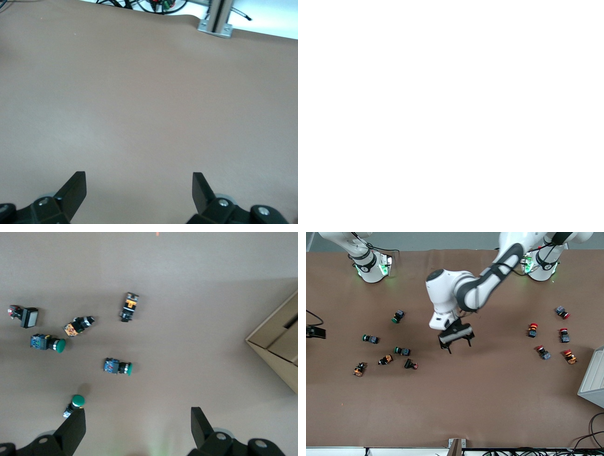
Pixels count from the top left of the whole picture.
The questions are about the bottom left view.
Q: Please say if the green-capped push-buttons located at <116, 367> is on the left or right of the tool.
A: left
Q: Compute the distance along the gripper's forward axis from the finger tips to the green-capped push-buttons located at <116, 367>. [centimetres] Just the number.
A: 34.2
